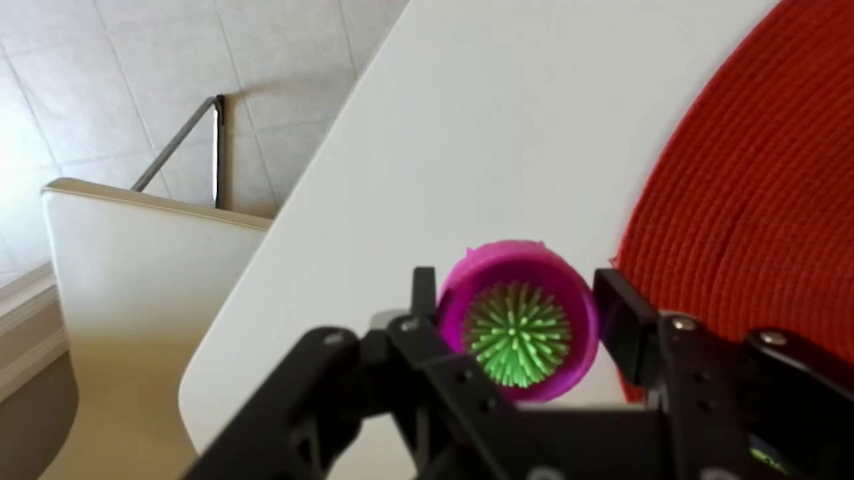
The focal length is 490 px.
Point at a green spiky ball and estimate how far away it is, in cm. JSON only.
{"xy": [517, 334], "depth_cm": 16.8}
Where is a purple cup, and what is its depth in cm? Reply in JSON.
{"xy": [511, 261], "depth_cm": 16.5}
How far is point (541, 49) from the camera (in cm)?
20.9
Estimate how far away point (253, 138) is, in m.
1.003
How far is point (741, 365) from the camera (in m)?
0.115
